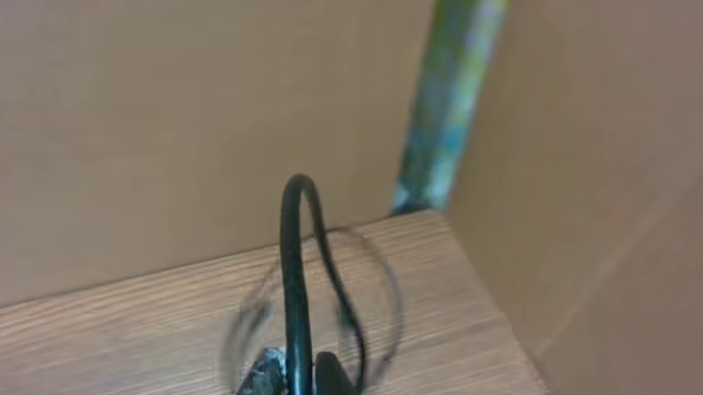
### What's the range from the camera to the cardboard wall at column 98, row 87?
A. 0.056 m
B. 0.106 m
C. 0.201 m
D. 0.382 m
D.

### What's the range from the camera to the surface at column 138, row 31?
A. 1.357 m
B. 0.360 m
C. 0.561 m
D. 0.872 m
B.

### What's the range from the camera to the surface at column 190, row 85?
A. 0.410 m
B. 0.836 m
A.

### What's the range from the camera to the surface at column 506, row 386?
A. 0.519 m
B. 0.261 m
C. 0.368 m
A.

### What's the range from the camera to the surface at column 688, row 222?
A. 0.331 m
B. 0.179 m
A.

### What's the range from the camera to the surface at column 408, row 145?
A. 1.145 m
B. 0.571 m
B.

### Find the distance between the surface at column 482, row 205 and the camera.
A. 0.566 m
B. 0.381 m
A.

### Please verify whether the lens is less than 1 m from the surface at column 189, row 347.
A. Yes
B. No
A.

